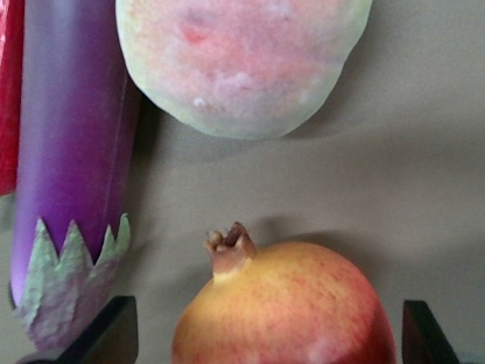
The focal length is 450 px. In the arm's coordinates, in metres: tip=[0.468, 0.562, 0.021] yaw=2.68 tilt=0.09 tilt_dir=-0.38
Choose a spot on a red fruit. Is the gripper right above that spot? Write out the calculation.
Red fruit: at (283, 329)
Where the gripper would land: (274, 308)
Error right in the picture ≈ 0.008 m
Error up in the picture ≈ 0.011 m, after correcting for the viewing angle (in raw pixels, the point is below the landing spot)
Picture right, in the arm's axes = (cos(yaw), sin(yaw)) = (cos(2.68), sin(2.68)) = (-0.895, 0.445)
Picture up, in the arm's axes = (-sin(yaw), cos(yaw)) = (-0.445, -0.895)
Move = error right · picture right + error up · picture up = 0.008 · (-0.895, 0.445) + 0.011 · (-0.445, -0.895) = (-0.012, -0.006) m
New position = tip + move = (0.468, 0.562) + (-0.012, -0.006) = (0.456, 0.556) m
Distance to move = √((-0.012)² + (-0.006)²) = 0.013 m
Lined up (within 0.02 m)? 0.013 < 0.02, so yes
